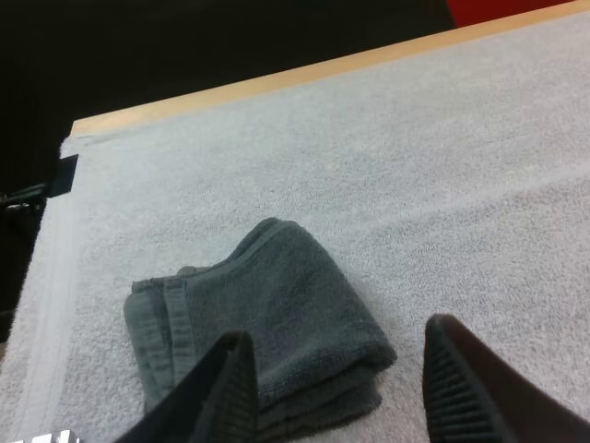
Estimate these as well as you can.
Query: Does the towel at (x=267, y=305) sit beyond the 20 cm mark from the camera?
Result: Yes
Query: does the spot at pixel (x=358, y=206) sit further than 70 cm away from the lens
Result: No
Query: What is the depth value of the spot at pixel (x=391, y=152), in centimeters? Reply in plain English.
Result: Around 53 cm.
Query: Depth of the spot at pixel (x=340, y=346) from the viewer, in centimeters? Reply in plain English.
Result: The camera is 33 cm from the spot at pixel (x=340, y=346).
